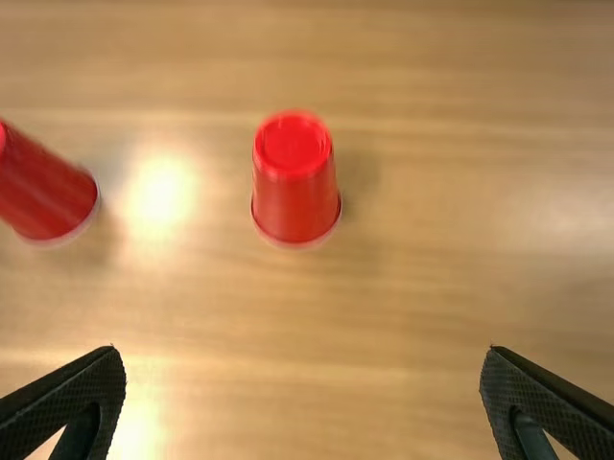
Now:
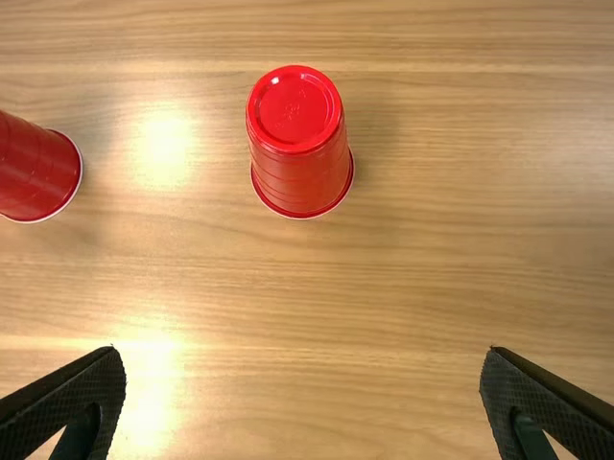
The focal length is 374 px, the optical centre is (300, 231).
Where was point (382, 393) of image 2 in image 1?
[368, 411]
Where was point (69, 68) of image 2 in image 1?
[96, 116]
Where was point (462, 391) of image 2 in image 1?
[445, 408]
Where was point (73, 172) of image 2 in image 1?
[90, 202]
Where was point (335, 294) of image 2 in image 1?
[324, 315]
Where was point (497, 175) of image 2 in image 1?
[467, 213]
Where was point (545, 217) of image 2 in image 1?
[511, 249]
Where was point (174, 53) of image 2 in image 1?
[188, 106]
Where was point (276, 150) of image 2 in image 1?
[276, 175]
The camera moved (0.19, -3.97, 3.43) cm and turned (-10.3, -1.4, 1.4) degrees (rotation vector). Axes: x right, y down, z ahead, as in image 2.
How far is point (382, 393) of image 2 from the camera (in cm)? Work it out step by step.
Match in image 1: (368, 411)
Lens distortion: small
With the camera's turn undone = (368, 411) rotated by (10.3, 1.4, -1.4) degrees = (376, 333)
Shift in y = 333 − 393 = -60 px
Pixels from centre = 333 − 231 = 102 px
Depth = (focal length × move down − pixels from centre × move ahead) / shift = (374 × (-3.97) − 102 × 3.43) / (-60) = (-1484.78 − 349.86) / (-60) = -1834.64 / (-60) = 30.6 cm
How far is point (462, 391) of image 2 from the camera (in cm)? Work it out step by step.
Match in image 1: (445, 408)
Lens distortion: small
With the camera's turn undone = (445, 408) rotated by (10.3, 1.4, -1.4) degrees = (449, 329)
Shift in y = 329 − 391 = -62 px
Pixels from centre = 329 − 231 = 98 px
Depth = (focal length × move down − pixels from centre × move ahead) / shift = (374 × (-3.97) − 98 × 3.43) / (-62) = (-1484.78 − 336.14) / (-62) = -1820.92 / (-62) = 29.4 cm
